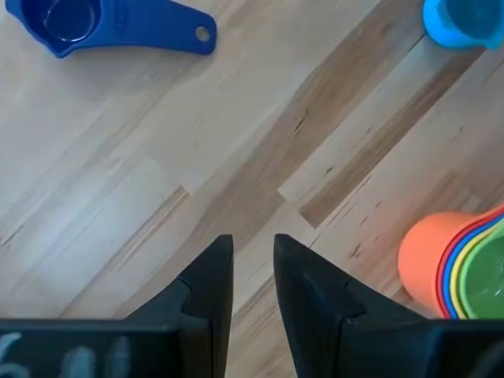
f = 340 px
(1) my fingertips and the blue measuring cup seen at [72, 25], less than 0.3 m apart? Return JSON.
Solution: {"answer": true}
